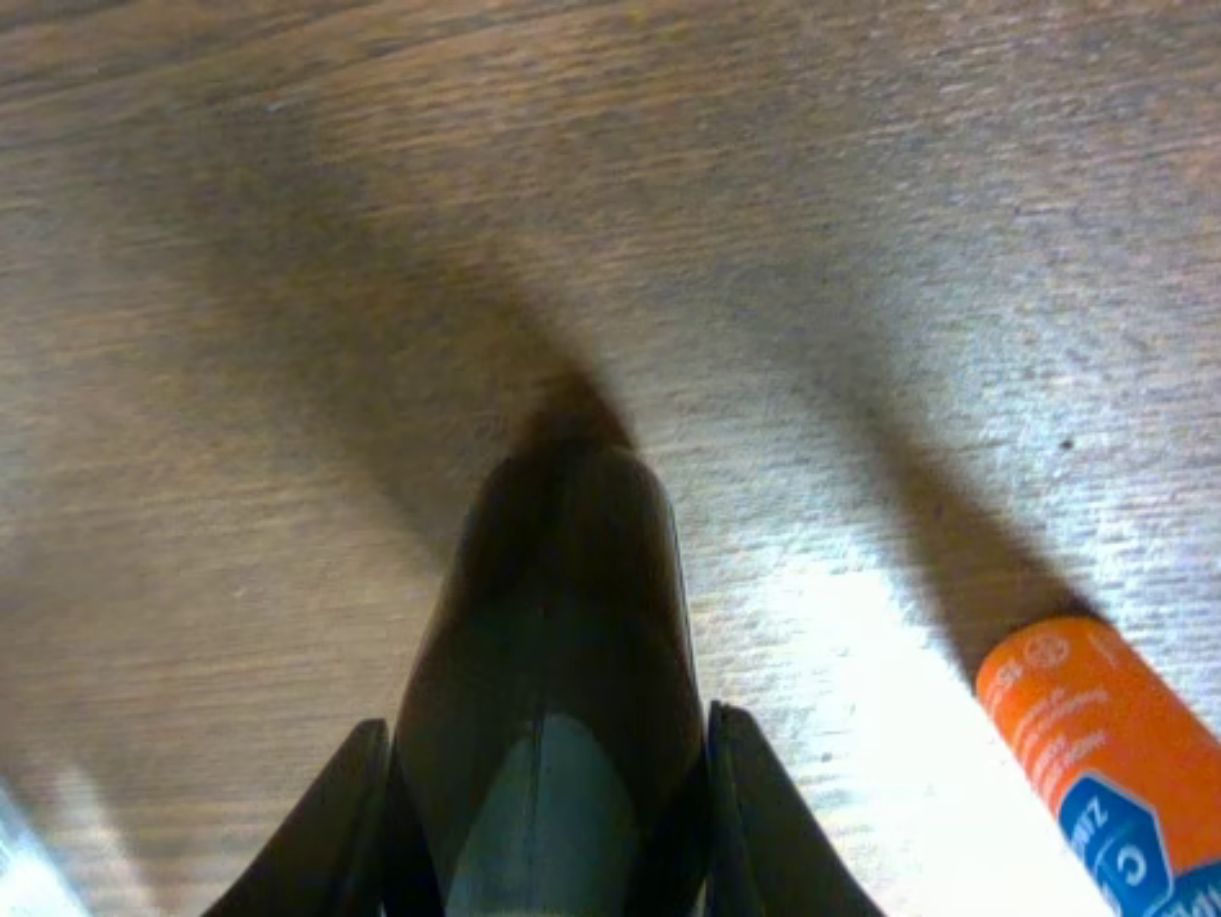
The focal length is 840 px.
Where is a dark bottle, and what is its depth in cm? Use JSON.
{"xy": [549, 696], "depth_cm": 7.9}
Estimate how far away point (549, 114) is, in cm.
11.8
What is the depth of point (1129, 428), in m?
0.137
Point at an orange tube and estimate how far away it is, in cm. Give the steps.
Location: (1116, 771)
Opposite edges: (1083, 864), (1215, 738)
Size in pixels = sqrt((1215 - 1083)**2 + (864 - 738)**2) = 182 px
Physical size ~ 2.9 cm
Depth = focal length * physical size / size in pixels = 840 * 2.9 / 182 = 13.4 cm
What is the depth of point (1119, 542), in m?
0.147
